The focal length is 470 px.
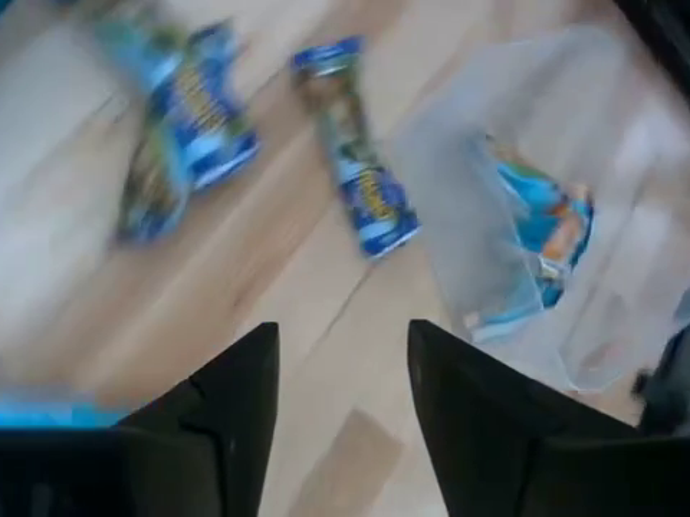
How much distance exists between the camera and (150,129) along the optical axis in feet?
0.748

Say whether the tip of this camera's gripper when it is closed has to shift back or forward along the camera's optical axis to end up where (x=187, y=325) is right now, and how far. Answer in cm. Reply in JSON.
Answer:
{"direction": "forward", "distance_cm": 13.3}

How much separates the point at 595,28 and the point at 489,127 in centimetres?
17.6

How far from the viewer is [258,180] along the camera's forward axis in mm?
270

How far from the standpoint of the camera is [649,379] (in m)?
0.408

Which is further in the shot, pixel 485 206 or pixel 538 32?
pixel 538 32

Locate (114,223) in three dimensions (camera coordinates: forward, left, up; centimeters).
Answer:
(23.0, 11.9, 1.8)

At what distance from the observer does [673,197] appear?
46.5 centimetres

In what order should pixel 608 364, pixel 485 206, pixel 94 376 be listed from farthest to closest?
pixel 608 364 → pixel 485 206 → pixel 94 376

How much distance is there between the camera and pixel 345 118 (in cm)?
28.1

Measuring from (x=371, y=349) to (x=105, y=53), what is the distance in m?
0.226

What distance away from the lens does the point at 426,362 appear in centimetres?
9.3

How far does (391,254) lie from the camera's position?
30.8 cm

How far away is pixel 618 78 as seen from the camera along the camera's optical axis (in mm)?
446

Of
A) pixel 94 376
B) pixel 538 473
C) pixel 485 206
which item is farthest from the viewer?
pixel 485 206

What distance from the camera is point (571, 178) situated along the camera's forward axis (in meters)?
0.400

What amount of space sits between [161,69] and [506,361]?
292 mm

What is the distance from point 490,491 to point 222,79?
0.725 feet

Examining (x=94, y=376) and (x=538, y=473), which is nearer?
(x=538, y=473)

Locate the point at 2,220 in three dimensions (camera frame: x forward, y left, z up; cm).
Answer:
(20.7, 16.3, 1.8)

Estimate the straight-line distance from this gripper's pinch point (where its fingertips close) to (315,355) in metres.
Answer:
0.171

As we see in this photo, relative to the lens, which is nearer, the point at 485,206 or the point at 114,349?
the point at 114,349

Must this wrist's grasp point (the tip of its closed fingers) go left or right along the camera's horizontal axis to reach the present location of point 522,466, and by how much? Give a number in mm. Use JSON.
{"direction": "right", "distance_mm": 23}

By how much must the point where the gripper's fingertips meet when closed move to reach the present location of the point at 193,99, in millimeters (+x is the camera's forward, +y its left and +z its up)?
(111, 74, 97)

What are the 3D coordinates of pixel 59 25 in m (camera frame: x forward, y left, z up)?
(0.227, 0.147, 0.121)

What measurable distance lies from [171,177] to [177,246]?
0.040 meters

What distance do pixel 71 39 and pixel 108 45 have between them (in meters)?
0.024
